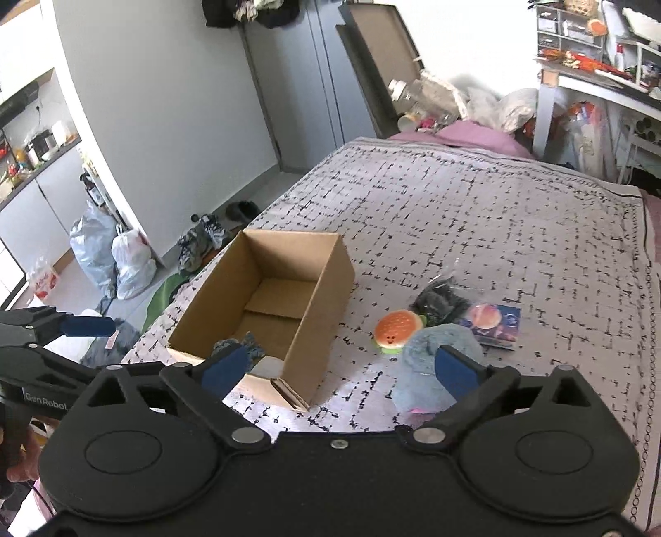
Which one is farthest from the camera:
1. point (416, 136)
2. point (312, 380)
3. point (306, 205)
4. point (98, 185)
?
point (98, 185)

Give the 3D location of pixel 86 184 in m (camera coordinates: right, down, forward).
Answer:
(-1.297, -0.448, 1.133)

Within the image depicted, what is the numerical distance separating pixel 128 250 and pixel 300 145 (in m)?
1.044

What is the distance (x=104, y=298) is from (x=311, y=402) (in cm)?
152.4

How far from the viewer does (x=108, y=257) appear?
1.196 m

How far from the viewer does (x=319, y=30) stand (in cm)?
103.0

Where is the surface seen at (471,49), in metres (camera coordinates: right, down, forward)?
(0.455, -0.769, 0.786)

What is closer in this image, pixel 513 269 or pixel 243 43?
pixel 513 269

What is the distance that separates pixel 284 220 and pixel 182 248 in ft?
3.187

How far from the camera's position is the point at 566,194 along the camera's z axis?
18.50 inches

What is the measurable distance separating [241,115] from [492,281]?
4.904 ft

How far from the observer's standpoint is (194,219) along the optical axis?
4.515 ft

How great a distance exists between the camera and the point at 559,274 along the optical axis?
35.4cm

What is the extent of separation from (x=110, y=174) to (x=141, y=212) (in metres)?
0.232

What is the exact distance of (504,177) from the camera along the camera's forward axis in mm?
541

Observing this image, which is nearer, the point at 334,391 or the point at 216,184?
the point at 334,391

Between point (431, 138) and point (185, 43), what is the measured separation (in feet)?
3.926

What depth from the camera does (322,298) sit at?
32.5 centimetres

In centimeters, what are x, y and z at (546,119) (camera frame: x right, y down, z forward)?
(51.7, -38.0, 57.1)

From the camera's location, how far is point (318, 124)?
1419 mm

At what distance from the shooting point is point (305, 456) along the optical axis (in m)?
0.051

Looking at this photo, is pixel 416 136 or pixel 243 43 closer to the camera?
pixel 416 136

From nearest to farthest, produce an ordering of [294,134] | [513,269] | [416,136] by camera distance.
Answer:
[513,269] < [416,136] < [294,134]
